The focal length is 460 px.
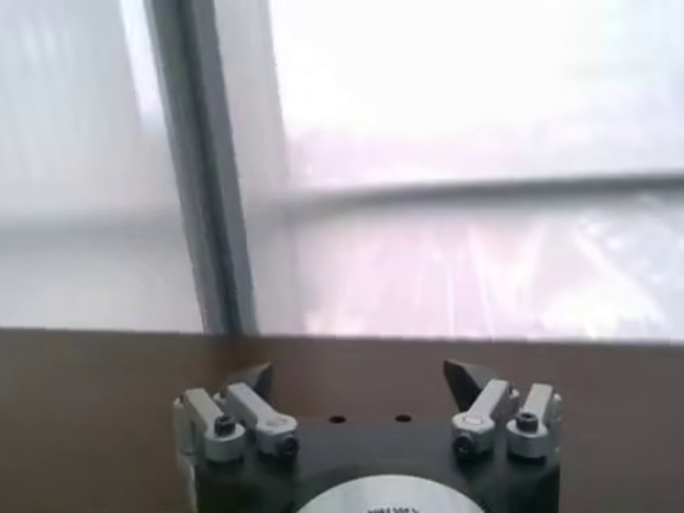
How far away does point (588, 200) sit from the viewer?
0.67 meters

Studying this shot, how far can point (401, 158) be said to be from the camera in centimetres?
71.1

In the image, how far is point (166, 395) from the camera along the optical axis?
49.5 cm

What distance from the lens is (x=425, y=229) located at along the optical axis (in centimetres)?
73.1

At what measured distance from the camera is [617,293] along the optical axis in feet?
2.26

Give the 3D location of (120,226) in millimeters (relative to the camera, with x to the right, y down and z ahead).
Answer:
(-402, -54, 828)

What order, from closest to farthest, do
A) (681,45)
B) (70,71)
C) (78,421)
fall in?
(78,421) → (681,45) → (70,71)

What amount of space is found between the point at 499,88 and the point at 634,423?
0.47 metres

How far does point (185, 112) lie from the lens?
0.76 metres

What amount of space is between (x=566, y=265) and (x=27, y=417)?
0.72 meters

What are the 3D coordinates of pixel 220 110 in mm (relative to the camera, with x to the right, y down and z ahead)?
(-197, -236, 745)

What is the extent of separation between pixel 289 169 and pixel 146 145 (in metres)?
0.25

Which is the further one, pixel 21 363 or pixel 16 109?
pixel 16 109

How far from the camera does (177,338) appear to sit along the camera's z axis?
63.6cm

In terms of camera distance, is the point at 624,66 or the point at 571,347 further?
the point at 624,66

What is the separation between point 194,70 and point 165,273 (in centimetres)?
35.6

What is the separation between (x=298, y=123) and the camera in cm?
73.2

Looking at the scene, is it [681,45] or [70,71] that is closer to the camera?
[681,45]

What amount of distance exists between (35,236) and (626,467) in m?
0.97

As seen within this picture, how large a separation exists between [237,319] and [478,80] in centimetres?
55.5

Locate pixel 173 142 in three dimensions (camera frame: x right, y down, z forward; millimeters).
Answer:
(-283, -190, 770)

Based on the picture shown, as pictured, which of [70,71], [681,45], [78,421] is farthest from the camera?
[70,71]

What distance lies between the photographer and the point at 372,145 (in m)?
0.72
